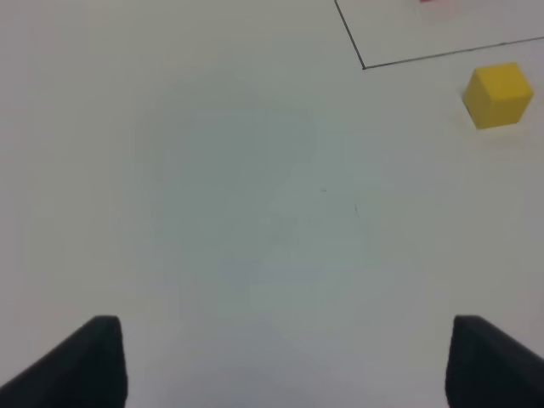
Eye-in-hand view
Query: If you measured from the camera, would the spot at [300, 319] or the spot at [260, 143] be closer?
a) the spot at [260, 143] b) the spot at [300, 319]
Result: b) the spot at [300, 319]
Query: Let me know the depth of the spot at [331, 305].
a) 10.2 centimetres b) 19.8 centimetres c) 38.5 centimetres
Result: c) 38.5 centimetres
Query: What is the Euclidean distance between the spot at [300, 319] and the spot at [105, 262]?
a) 15.9 centimetres b) 2.5 centimetres c) 8.6 centimetres d) 4.7 centimetres
Result: a) 15.9 centimetres
Query: the spot at [280, 161] vs the spot at [70, 305], which is further away
a) the spot at [280, 161] b) the spot at [70, 305]
Result: a) the spot at [280, 161]
Query: how far the spot at [280, 161] from the spot at [331, 305]
a) 13.6 centimetres b) 25.1 centimetres
Result: a) 13.6 centimetres
Query: Work out how far the spot at [105, 262] is from the camera's viewpoint.
a) 114.4 centimetres b) 191.5 centimetres c) 68.4 centimetres d) 40.8 centimetres
Result: d) 40.8 centimetres
Query: please estimate depth for the spot at [364, 251]
a) 82.6 centimetres b) 40.7 centimetres c) 339.8 centimetres d) 167.5 centimetres
Result: b) 40.7 centimetres
